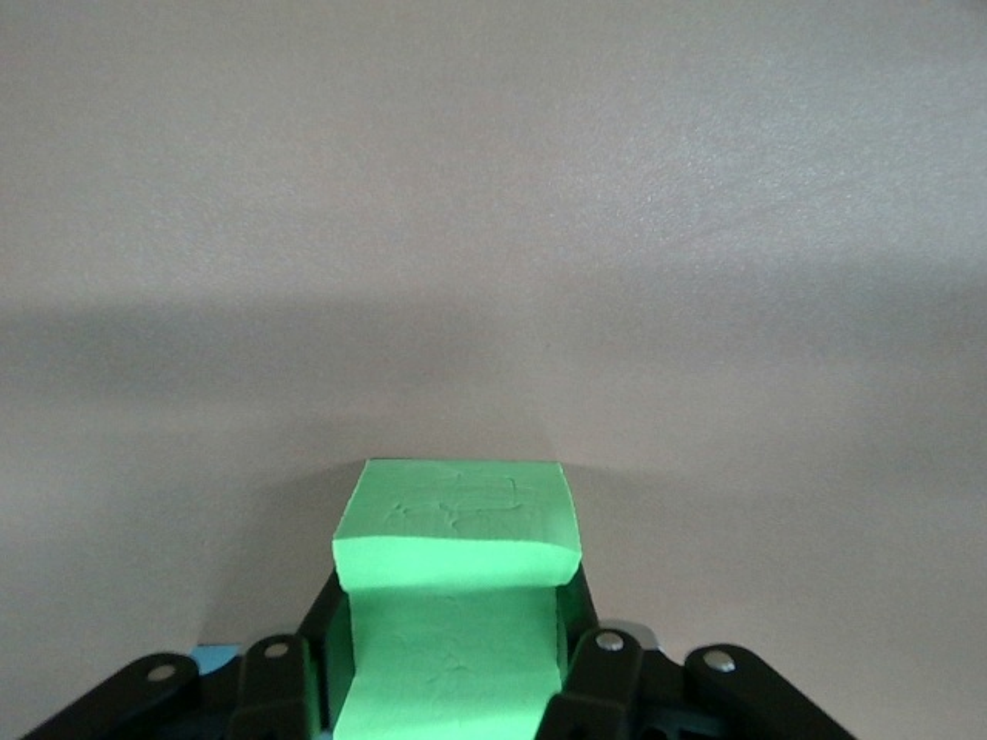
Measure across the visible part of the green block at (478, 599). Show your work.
Actual span ≈ 4.7 cm
Edge pixels: (350, 599), (554, 599)
Span in the image = 554 - 350 = 204 px
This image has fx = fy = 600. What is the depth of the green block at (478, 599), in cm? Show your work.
Distance from the camera = focal length * actual span / span in the image = 600 * 4.7 / 204 = 13.8 cm
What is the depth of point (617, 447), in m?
0.20
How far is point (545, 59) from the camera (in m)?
0.17
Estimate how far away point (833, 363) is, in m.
0.19
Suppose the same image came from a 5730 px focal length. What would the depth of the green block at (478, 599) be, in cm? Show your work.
Distance from the camera = focal length * actual span / span in the image = 5730 * 4.7 / 204 = 132.0 cm
